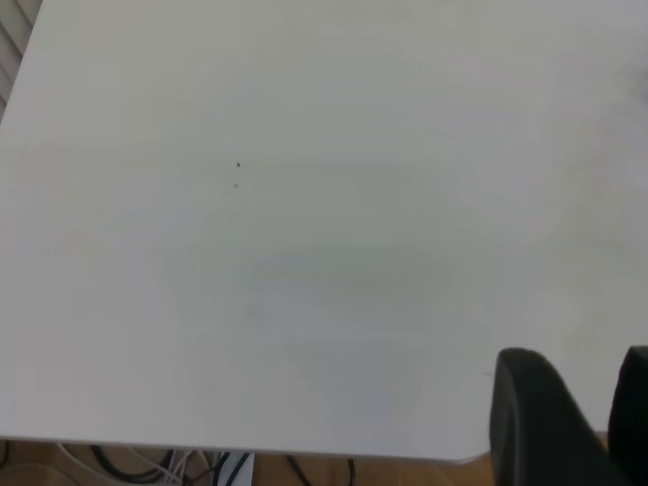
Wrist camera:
Q: How far is the point at [520, 119] from the point at [188, 353]?
A. 157 mm
B. 344 mm
C. 71 mm
D. 32 mm
A: B
Q: How far is the point at [336, 101] from the point at [490, 325]?
A. 365 mm
B. 243 mm
A: B
Q: How far is the point at [623, 334] from the point at [449, 45]?
A. 304 mm
B. 135 mm
C. 203 mm
A: A
Q: Distance from camera to the point at [623, 334]: does it exceed 800 mm?
A. No
B. Yes
A: A
